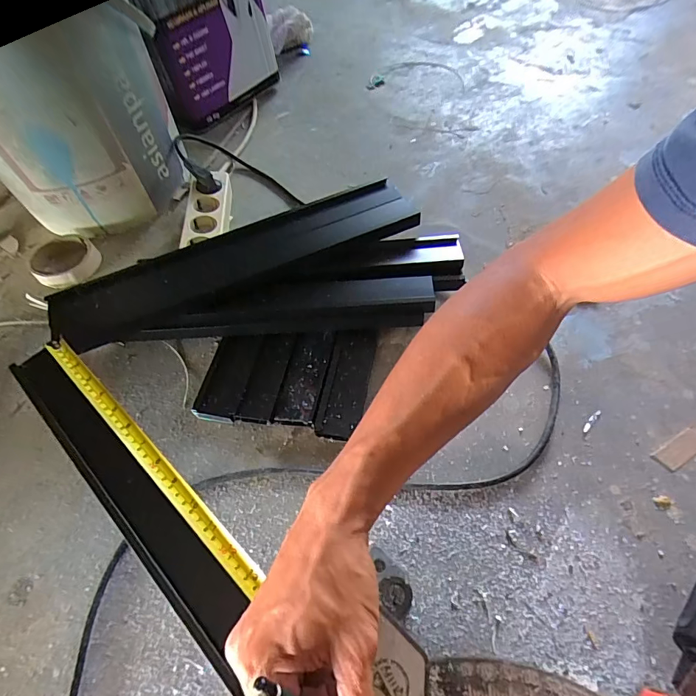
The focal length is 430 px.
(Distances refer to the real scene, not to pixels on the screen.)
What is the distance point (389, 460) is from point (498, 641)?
8.00 inches

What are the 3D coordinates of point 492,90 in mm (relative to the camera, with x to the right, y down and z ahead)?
(270, -480, 801)

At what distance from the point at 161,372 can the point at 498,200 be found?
0.532 meters

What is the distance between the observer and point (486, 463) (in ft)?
1.422

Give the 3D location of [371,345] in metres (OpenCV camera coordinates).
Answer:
(0.029, -0.003, 0.517)

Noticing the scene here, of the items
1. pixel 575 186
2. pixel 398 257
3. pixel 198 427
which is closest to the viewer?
pixel 198 427

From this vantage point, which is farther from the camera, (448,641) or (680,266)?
(448,641)

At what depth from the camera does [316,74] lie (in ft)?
3.044

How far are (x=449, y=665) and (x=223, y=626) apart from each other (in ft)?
0.530

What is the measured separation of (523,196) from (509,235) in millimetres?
82

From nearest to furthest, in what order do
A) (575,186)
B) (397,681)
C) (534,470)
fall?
(397,681) < (534,470) < (575,186)

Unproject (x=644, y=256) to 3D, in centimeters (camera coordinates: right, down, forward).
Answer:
(17.1, -5.3, 24.8)

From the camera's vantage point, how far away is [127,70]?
577 mm

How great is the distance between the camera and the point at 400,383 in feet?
0.982

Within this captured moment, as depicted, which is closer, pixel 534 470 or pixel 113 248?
pixel 534 470

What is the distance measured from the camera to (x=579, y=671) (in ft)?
1.101

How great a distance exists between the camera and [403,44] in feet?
3.130

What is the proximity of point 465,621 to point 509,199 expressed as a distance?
0.551 metres

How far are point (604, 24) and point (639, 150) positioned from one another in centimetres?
39.2

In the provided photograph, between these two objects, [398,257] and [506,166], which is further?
[506,166]

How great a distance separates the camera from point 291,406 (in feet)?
1.541

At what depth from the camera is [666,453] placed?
421 millimetres

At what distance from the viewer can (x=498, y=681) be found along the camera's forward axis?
297 millimetres
